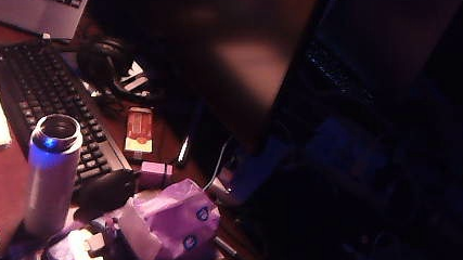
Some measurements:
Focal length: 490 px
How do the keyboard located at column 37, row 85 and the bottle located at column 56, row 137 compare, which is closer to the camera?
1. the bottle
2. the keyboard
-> 1. the bottle
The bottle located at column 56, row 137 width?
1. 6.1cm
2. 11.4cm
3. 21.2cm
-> 1. 6.1cm
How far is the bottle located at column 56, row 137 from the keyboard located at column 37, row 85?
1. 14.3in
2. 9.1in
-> 1. 14.3in
